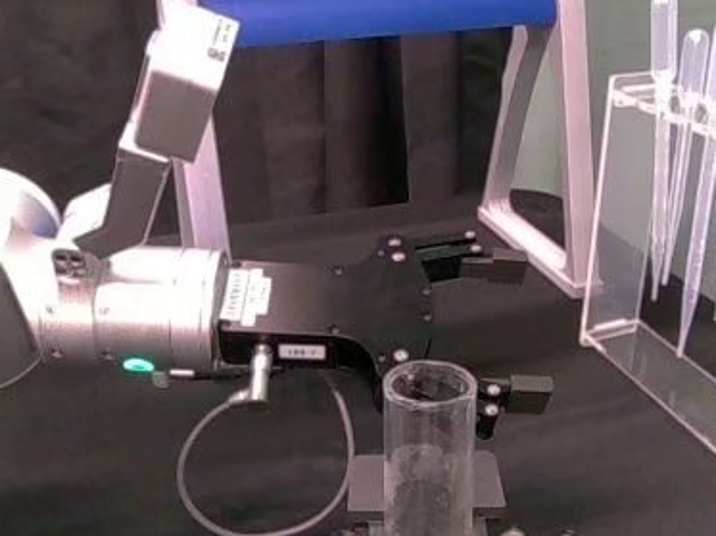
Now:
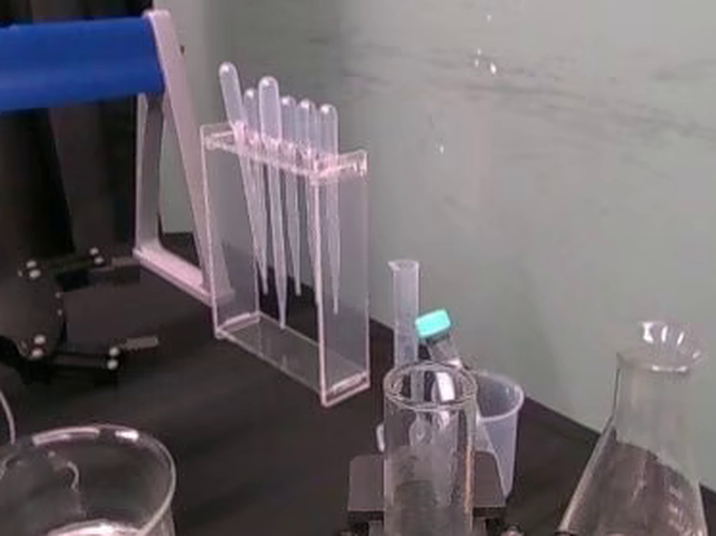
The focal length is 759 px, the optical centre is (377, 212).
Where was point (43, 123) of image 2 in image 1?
[391, 50]
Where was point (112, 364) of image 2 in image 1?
[491, 408]
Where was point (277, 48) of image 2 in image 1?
out of view
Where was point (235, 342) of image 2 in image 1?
[604, 356]
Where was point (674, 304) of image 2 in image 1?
out of view
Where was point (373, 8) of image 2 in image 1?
out of view
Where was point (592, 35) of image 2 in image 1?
out of view
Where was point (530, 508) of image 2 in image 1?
out of view
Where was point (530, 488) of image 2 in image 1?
out of view
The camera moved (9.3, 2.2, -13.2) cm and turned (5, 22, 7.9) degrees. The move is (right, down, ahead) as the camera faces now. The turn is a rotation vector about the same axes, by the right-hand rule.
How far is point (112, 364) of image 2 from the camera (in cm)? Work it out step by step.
Match in image 1: (491, 408)
Lens distortion: small
With the camera's turn undone = (491, 408) rotated by (-5, -22, -7.9) degrees = (227, 486)
Shift in y = 486 - 364 = 122 px
Pixels from centre = 486 - 212 = 274 px
Depth = (focal length * move down - pixels from centre * move ahead) / shift = (759 * 2.2 - 274 * (-13.2)) / 122 = (1669.8 - (-3616.8)) / 122 = 5286.6 / 122 = 43.3 cm
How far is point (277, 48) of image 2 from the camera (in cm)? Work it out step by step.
Match in image 1: out of view, so can't triangulate
Depth ≈ 120.9 cm
